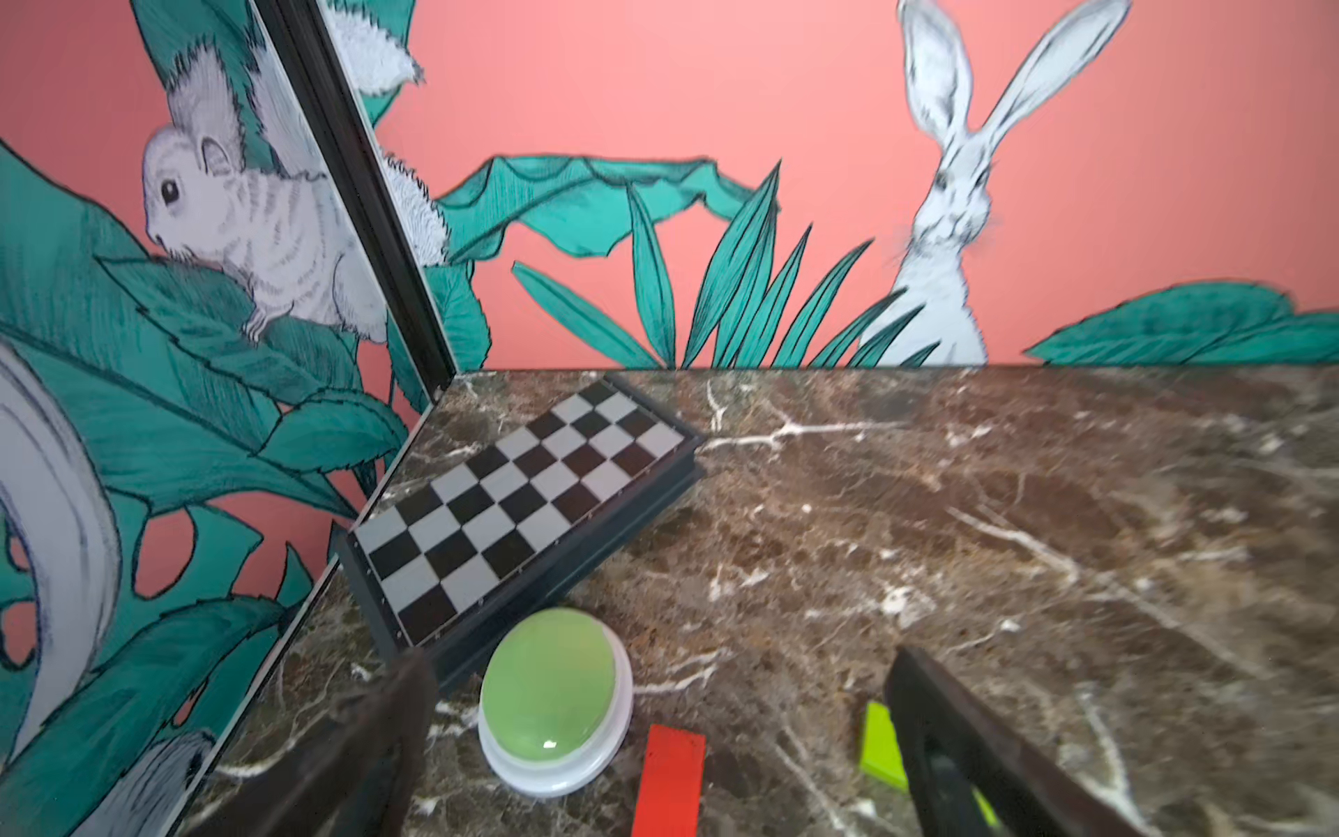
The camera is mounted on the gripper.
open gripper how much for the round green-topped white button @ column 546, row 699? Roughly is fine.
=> 7 centimetres
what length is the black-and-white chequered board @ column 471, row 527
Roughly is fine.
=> 22 centimetres
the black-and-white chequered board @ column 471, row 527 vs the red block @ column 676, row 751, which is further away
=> the black-and-white chequered board
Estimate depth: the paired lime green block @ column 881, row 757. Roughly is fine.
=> 24 centimetres
